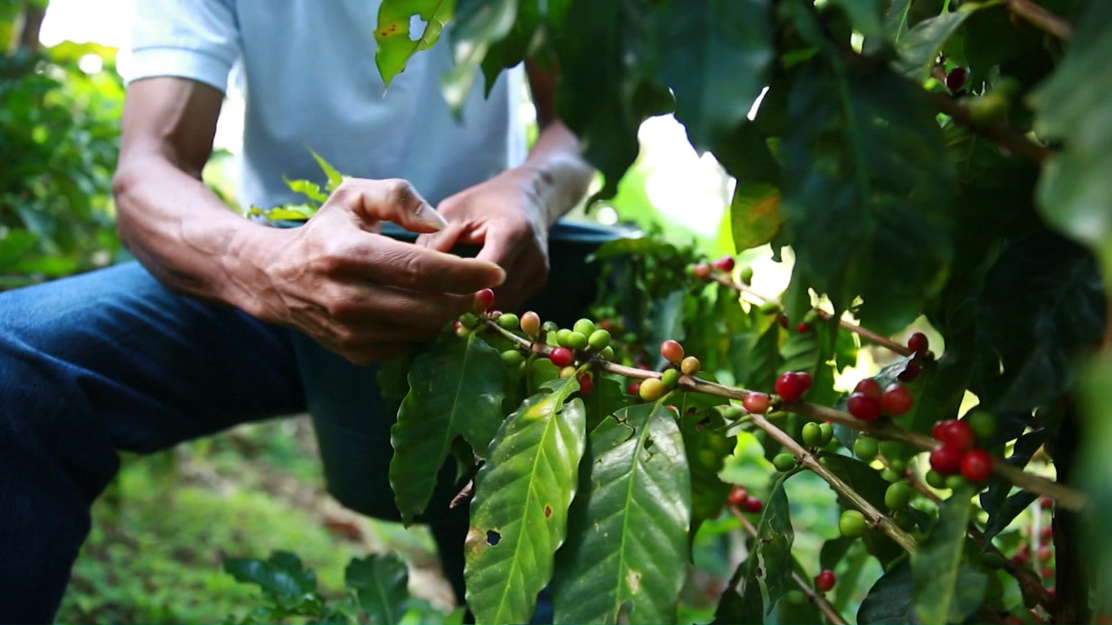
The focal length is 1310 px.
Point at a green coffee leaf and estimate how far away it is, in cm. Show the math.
Pixel: (444, 412)
Endpoints: (399, 511), (479, 337)
Span in pixels = sqrt((479 - 399)**2 + (511 - 337)**2) = 192 px
Real span ~ 13.1 cm
Distance from the camera = focal length * real span / span in pixels = 1310 * 13.1 / 192 = 89.4 cm
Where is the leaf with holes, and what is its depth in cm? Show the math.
Pixel: (627, 523)
Endpoints: (607, 621), (652, 405)
Span in pixels = sqrt((652 - 607)**2 + (621 - 405)**2) = 221 px
Real span ~ 13.2 cm
Distance from the camera = focal length * real span / span in pixels = 1310 * 13.2 / 221 = 78.2 cm
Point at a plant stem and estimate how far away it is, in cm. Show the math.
Pixel: (835, 417)
Endpoints: (484, 319), (1084, 497)
Span in pixels = sqrt((1084 - 484)**2 + (497 - 319)**2) = 626 px
Real span ~ 35.3 cm
Distance from the camera = focal length * real span / span in pixels = 1310 * 35.3 / 626 = 73.9 cm
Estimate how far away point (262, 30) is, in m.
1.343
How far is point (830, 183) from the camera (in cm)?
66.6
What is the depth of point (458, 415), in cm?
89.6
